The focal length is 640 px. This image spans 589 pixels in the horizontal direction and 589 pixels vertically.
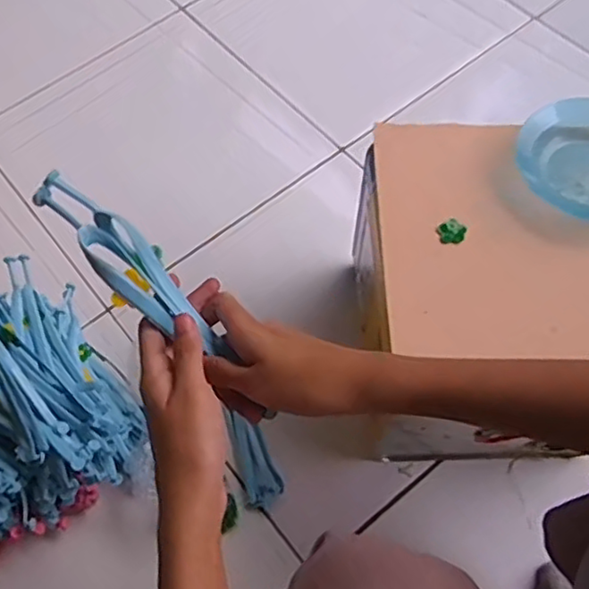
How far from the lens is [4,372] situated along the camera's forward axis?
1.963 ft

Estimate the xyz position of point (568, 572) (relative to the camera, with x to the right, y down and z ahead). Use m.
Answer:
(0.228, 0.235, 0.548)

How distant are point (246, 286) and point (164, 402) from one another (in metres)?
0.654

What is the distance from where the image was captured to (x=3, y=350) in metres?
0.607

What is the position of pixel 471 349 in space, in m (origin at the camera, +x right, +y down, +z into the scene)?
(0.139, 0.045, 0.519)

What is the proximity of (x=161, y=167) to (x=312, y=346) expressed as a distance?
2.219 ft

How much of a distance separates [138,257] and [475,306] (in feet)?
0.935

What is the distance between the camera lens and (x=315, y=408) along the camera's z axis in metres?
0.354

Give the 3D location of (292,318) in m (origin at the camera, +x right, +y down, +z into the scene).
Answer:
(-0.006, 0.040, 1.007)

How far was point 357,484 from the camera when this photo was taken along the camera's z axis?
0.692m

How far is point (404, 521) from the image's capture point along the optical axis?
0.652 meters

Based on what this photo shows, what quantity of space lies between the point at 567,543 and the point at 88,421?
0.448 m

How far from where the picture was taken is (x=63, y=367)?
0.647 metres

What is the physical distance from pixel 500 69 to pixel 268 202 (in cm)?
46.0

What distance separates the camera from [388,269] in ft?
1.781

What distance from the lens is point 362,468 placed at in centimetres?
69.7

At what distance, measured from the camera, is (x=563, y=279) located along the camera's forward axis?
0.534m
